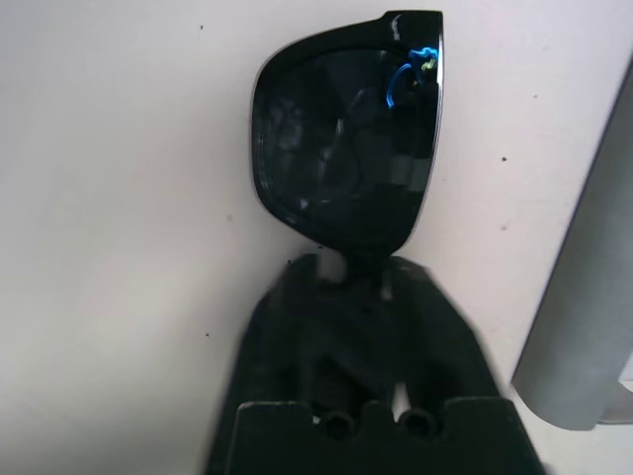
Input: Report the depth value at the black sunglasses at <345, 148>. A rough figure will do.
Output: Roughly 110 millimeters.
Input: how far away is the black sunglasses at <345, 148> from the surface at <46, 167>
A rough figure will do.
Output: Roughly 87 millimeters.
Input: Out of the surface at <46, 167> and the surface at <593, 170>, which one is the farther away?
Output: I think the surface at <593, 170>.
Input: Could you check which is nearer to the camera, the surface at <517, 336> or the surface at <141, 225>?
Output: That's the surface at <141, 225>.
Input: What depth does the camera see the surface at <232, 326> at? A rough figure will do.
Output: Around 145 millimeters.
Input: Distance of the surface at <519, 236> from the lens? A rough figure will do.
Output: Its depth is about 147 millimeters.
